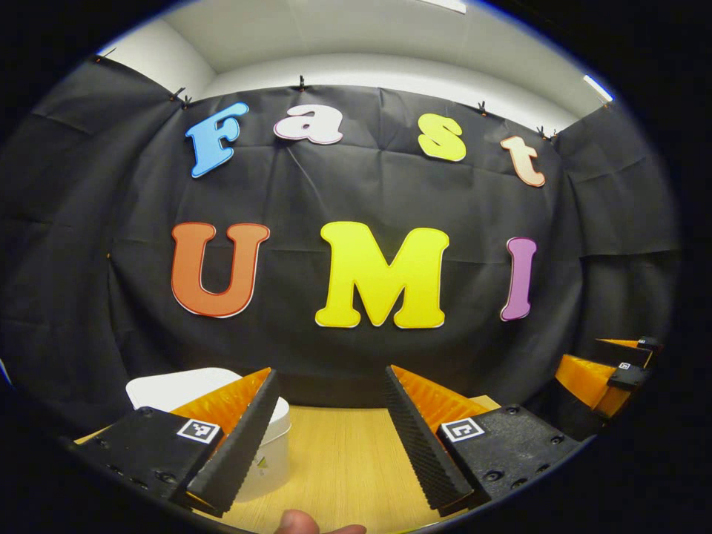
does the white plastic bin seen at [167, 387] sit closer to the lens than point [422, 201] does Yes
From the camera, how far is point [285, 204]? 595 mm
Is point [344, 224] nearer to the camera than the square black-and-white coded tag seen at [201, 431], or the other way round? The square black-and-white coded tag seen at [201, 431]
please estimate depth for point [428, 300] 590 mm
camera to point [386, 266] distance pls 592 mm
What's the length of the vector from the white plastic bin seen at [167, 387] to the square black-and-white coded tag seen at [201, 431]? 334 mm
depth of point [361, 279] 584 mm
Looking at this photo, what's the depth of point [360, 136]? 641 mm
